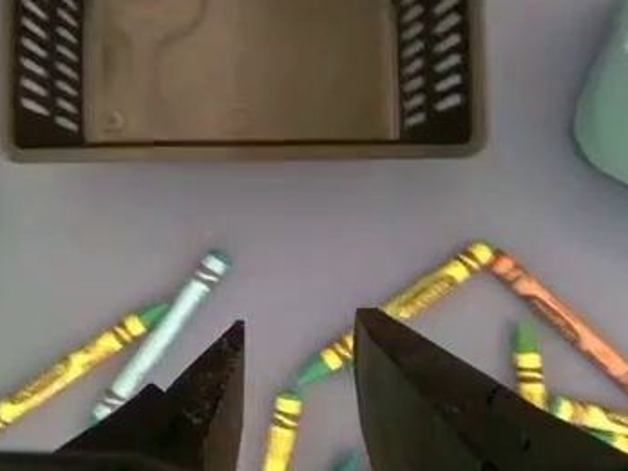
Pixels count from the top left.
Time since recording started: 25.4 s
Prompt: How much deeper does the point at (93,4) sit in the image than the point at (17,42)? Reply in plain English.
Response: 5.1 centimetres more distance.

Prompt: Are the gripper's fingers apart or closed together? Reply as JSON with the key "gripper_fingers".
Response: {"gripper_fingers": "apart"}

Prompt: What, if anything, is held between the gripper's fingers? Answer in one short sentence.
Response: The gripper doesn't appear to be holding anything.

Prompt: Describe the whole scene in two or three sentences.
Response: Several crayons, mostly yellow and green with an orange one and a pale blue-green one, lie scattered on a light greyish surface. A brown basket with slotted sides sits at the top, and part of a pale green object shows at the right edge. Two dark gripper fingers reach in from the bottom.

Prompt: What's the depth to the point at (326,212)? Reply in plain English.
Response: About 24.3 centimetres.

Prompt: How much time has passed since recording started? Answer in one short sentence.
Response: 25.4 s have passed since recording started.

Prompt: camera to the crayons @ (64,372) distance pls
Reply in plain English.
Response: That's 21.9 centimetres.

